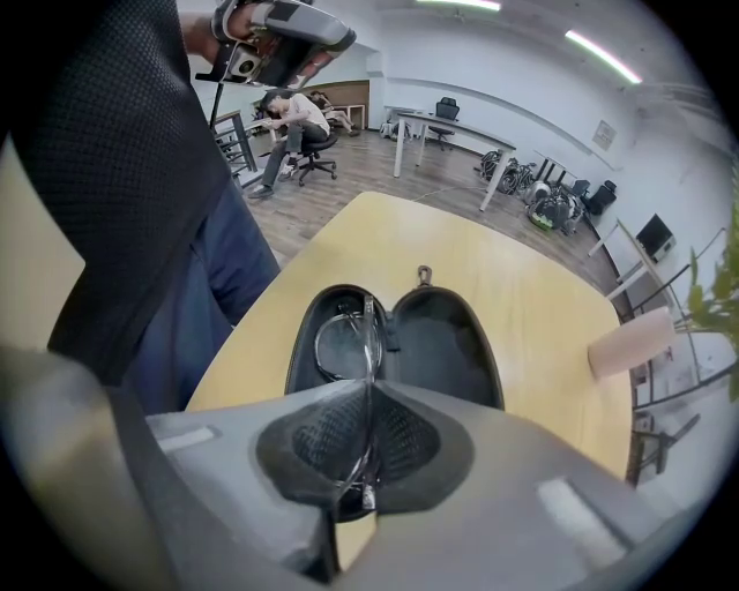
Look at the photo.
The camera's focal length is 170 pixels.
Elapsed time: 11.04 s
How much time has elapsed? The elapsed time is 11.04 s.
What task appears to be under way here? Handling glasses at an open case
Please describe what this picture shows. A gripper is over a light wooden table with glasses and an open black case, while a person stands beside it and others sit further back in a room with desks and chairs.
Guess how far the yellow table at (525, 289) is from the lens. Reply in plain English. 19.9 centimetres.
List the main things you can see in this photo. Glasses, open case, tables, chairs, vase, plant, people, gripper
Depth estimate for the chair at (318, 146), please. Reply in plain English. It's roughly 159.9 centimetres from the lens.
